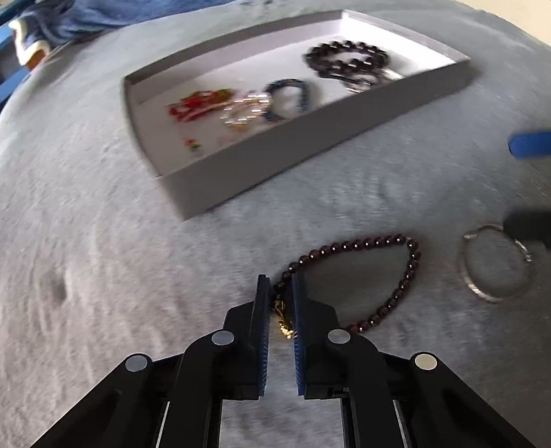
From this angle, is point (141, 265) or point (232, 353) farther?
point (141, 265)

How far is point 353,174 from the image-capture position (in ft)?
0.526

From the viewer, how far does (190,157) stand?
0.600 ft

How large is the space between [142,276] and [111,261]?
0.027 metres

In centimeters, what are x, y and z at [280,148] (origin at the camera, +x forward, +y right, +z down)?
(14.8, 0.2, -4.1)

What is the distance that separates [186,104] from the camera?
8.38 inches

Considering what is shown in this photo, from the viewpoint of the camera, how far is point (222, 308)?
0.123 metres

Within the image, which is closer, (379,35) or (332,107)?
(332,107)

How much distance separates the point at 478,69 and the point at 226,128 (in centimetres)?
32.2

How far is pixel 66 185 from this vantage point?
0.622 feet

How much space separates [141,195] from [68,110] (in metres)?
0.267

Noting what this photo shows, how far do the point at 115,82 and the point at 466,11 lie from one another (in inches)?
33.34

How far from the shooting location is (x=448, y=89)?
0.201m

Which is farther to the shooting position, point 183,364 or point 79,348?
point 79,348

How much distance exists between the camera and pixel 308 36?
29.2cm

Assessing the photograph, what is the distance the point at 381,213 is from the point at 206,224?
0.094 meters

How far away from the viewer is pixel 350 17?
0.284 meters

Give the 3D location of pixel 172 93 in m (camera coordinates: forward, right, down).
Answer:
(0.249, -0.105, -0.131)

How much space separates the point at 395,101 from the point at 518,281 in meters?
0.143

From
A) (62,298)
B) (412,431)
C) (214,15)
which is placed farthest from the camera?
(214,15)

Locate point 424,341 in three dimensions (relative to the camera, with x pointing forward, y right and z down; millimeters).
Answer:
(102, 64, 51)

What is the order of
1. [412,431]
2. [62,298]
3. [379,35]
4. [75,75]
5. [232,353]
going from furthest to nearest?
[75,75] > [379,35] > [62,298] > [232,353] > [412,431]

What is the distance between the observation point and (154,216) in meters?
0.159
